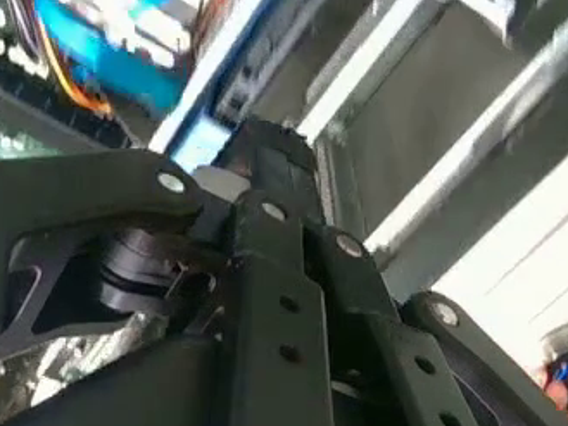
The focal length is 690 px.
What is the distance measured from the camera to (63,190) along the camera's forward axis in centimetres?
9.4

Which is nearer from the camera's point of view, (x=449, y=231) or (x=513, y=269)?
(x=449, y=231)

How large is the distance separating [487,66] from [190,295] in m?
0.195

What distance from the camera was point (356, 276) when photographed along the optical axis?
0.120m

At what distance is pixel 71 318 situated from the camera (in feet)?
0.339

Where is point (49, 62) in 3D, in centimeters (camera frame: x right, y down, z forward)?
(-10.6, -6.8, 30.1)

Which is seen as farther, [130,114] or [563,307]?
[563,307]

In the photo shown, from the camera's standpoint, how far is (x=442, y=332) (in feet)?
0.381

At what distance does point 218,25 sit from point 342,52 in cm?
5.2

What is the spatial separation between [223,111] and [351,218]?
113mm

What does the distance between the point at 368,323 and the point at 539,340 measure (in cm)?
42.7

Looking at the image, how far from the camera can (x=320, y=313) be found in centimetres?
9.4

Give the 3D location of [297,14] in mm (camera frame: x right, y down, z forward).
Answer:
(4, -60, 208)

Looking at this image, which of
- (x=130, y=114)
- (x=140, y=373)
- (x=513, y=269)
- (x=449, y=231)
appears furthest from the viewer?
(x=513, y=269)

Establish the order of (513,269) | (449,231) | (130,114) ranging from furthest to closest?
(513,269) → (130,114) → (449,231)

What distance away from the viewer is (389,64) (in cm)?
36.8

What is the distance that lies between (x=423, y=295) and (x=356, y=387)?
0.088ft

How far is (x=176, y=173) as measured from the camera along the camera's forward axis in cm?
11.4

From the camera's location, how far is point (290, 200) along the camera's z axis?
0.430 ft

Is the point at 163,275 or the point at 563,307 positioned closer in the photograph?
the point at 163,275

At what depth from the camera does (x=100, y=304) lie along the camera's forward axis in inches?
4.18

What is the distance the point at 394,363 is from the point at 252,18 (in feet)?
0.487

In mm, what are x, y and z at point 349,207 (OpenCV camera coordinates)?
(30, -3, 326)
